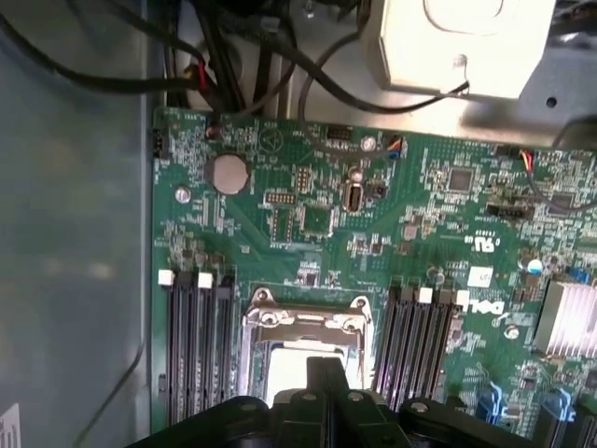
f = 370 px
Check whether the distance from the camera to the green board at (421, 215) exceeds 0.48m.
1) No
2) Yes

1

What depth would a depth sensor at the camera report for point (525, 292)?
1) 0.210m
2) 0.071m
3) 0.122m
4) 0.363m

1

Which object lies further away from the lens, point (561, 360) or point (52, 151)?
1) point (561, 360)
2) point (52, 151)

1

